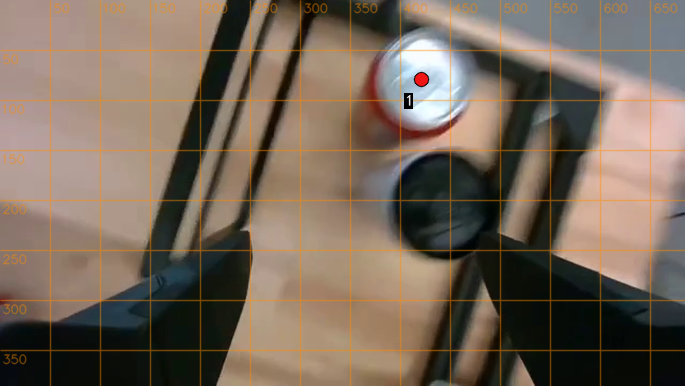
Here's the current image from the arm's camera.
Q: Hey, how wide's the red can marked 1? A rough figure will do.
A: 6 centimeters wide.
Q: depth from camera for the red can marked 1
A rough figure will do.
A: Somewhere near 20 centimeters.
